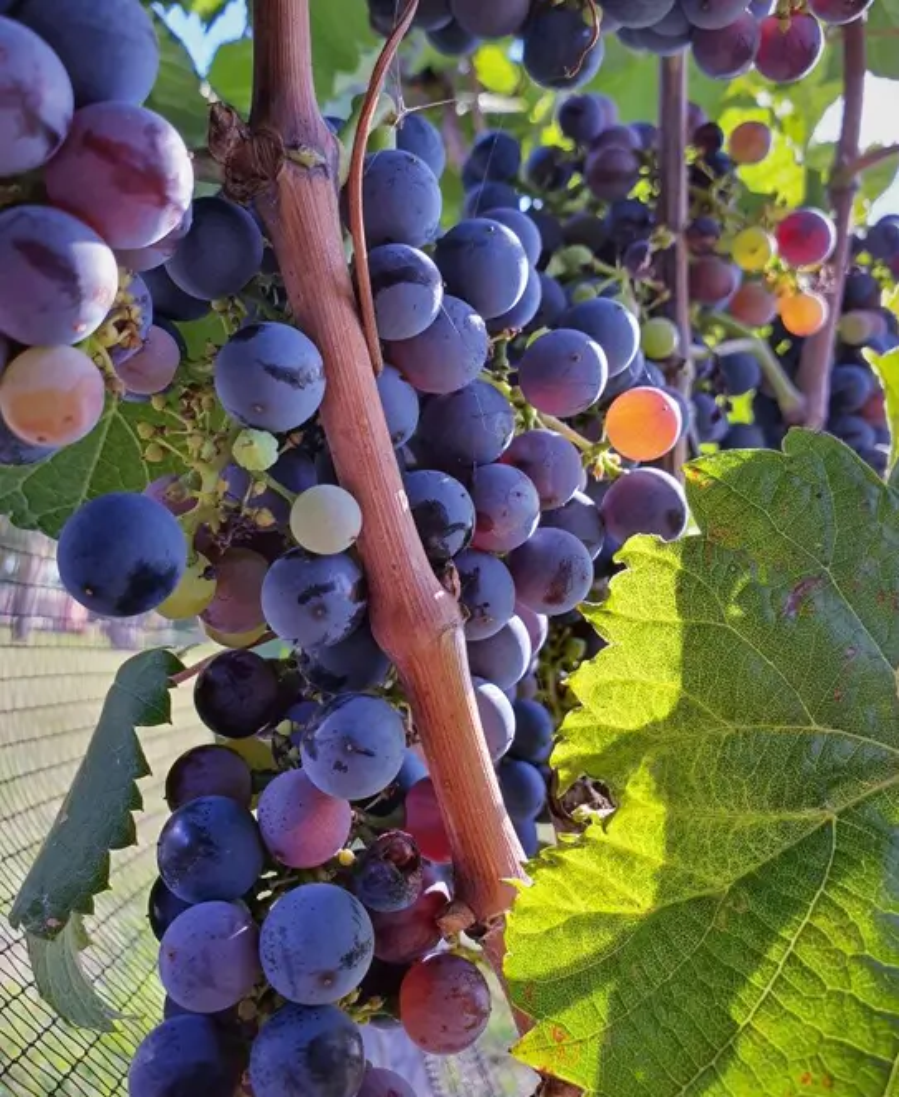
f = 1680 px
Of the grape stem located at x=676, y=227 and the red grape located at x=444, y=1003, the lower depth value goes to the red grape.
The red grape located at x=444, y=1003 has a width of 0.4 inches.
The true width of the purple grape located at x=209, y=957 is 0.5 inches.
The estimated width of the pink grape located at x=123, y=174 is 0.5 inches.
